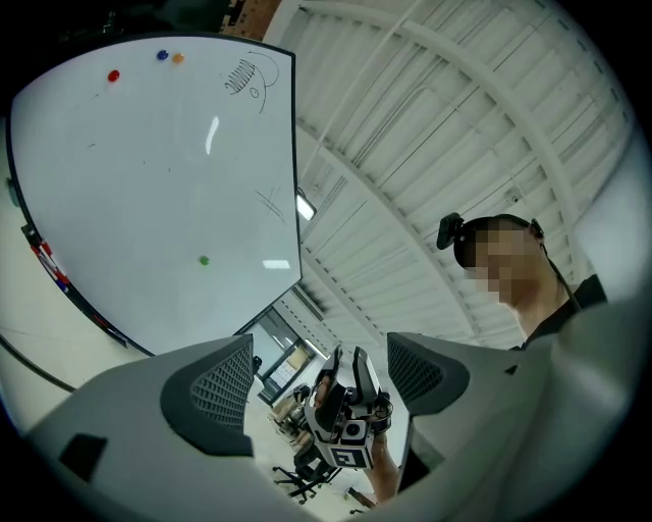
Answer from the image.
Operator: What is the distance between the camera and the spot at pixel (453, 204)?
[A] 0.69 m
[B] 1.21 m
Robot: [B]
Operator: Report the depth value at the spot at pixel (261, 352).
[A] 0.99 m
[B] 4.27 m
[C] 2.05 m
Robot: [B]
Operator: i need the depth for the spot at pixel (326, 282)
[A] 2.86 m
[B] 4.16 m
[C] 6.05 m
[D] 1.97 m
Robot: [A]
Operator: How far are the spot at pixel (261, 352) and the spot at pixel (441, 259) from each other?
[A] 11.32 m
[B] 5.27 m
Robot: [B]
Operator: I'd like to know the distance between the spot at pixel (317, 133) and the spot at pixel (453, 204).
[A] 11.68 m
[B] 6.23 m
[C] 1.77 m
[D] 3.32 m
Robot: [C]
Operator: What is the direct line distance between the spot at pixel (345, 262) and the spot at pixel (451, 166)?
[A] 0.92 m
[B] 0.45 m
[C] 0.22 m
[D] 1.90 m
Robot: [D]
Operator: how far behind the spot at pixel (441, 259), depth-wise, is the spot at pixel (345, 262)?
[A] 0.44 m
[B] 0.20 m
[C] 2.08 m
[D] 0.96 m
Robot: [D]
